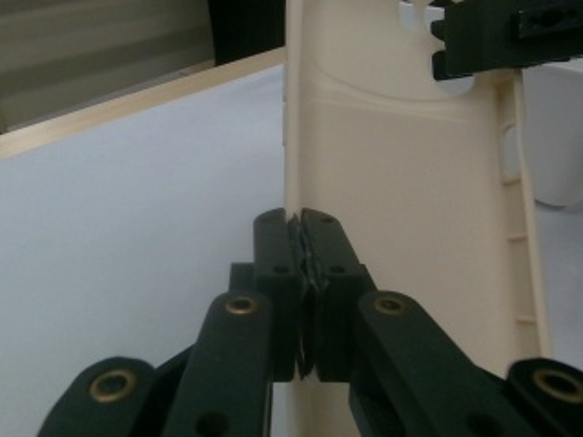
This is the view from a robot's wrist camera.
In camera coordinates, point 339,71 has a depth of 158 millimeters.
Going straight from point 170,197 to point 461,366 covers 265 millimeters.
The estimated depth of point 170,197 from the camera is 292 millimeters.
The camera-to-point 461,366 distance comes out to 55 millimeters.
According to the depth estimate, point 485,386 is 52 millimeters from the camera.
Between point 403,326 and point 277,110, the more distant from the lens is point 277,110.
